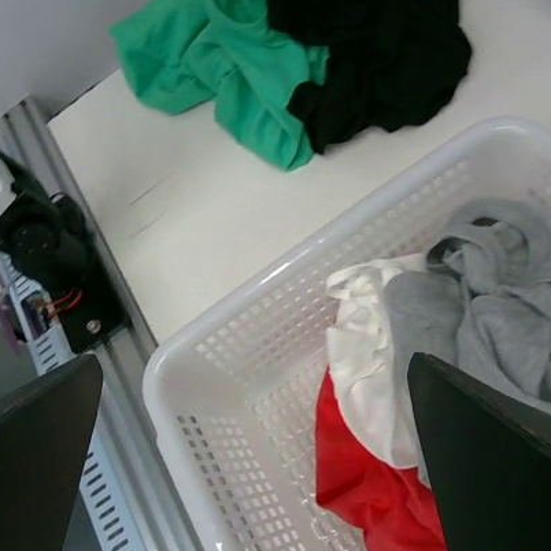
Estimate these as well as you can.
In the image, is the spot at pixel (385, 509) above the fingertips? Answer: no
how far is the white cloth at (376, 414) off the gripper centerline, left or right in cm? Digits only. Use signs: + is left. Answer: -7.6
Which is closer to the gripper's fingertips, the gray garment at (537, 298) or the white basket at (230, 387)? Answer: gray garment
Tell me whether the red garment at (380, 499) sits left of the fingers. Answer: no
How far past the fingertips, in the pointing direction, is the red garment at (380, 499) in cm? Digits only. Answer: 5.0
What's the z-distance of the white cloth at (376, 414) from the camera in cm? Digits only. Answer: 33.6
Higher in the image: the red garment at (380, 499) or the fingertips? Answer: the fingertips
